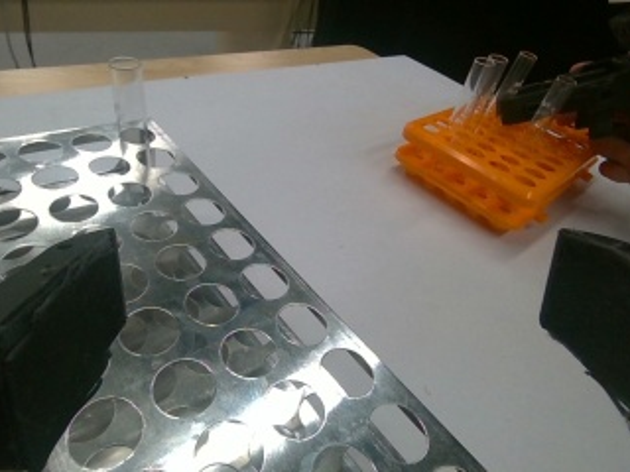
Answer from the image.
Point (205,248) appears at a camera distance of 17 centimetres.
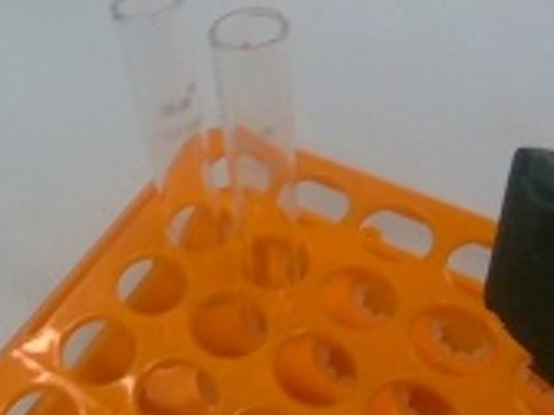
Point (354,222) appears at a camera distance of 20 centimetres.
